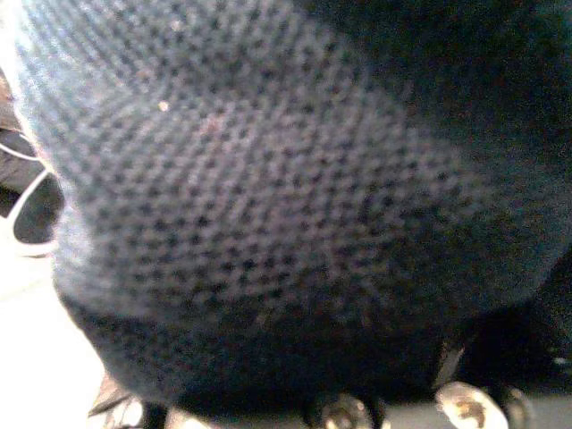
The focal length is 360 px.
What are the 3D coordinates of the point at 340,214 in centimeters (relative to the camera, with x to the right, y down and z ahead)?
(0.8, 0.1, 5.6)

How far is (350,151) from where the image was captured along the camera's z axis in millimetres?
56

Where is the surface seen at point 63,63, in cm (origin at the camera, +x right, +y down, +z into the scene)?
(-3.6, -2.4, 5.9)

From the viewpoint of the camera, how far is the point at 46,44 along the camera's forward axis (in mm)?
59

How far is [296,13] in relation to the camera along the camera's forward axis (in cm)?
5.4

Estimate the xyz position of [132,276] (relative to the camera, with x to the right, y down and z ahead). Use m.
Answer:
(-0.024, 0.010, 0.055)

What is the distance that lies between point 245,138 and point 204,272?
0.070ft

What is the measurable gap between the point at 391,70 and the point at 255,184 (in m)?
0.028

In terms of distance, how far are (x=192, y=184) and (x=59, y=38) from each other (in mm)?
33

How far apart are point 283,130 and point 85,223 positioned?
1.34 inches

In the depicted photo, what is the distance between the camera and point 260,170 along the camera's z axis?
55 mm

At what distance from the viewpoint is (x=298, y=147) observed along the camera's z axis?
2.20 inches

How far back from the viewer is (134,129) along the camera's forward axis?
55 mm

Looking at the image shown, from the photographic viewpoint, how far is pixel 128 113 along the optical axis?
0.056 meters

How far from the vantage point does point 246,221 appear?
0.055 meters

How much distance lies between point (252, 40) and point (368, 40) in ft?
0.058

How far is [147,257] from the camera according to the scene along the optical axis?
0.055 metres
